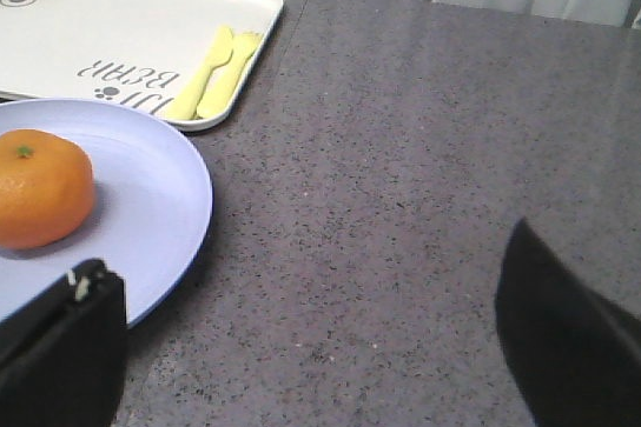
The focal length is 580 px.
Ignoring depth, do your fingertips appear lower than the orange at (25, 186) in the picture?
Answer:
yes
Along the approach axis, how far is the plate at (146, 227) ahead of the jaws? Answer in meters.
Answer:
0.230 meters
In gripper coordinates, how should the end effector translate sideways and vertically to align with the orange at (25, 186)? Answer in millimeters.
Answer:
153 millimeters left / 68 millimeters down
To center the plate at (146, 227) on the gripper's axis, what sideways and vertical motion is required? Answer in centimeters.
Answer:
10.0 centimeters left / 11.4 centimeters down
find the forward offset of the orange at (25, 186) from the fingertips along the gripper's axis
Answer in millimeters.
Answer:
193 millimeters
